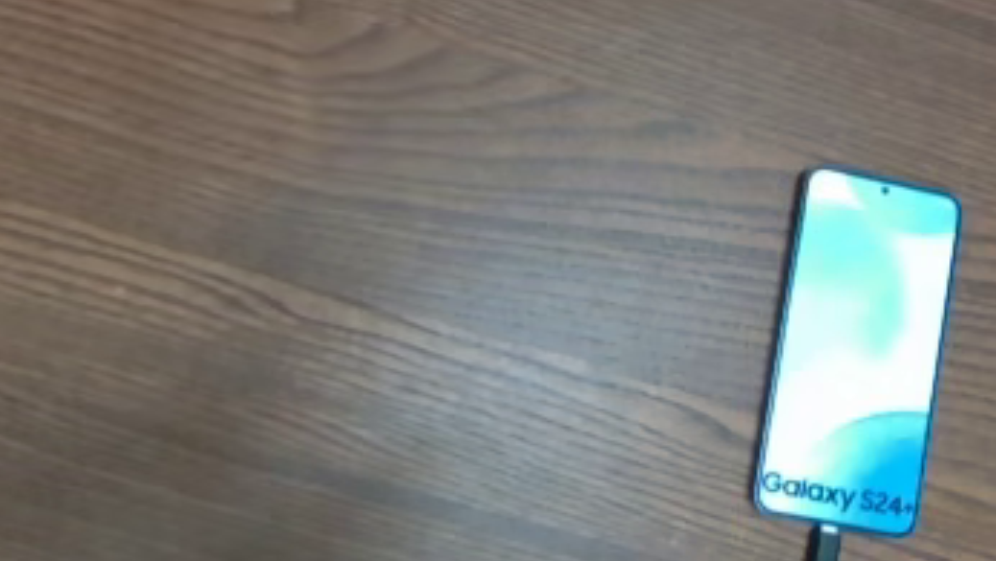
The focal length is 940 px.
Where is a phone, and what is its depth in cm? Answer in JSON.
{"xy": [847, 421], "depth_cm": 41.2}
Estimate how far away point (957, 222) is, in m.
0.42
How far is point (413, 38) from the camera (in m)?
0.41
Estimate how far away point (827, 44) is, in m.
0.43
